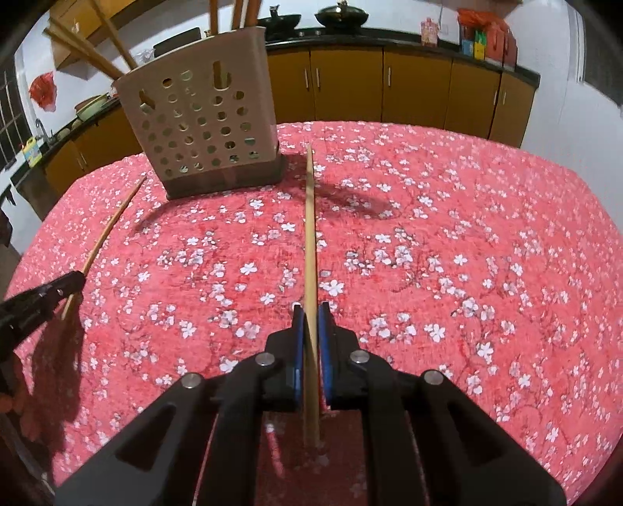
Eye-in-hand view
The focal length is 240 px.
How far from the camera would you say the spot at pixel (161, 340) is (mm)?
123
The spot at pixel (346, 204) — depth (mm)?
187
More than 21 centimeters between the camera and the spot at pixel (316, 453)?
No.
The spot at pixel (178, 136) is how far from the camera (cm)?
16.5
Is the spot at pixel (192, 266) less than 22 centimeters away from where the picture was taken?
Yes.
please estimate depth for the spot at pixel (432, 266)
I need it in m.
0.143
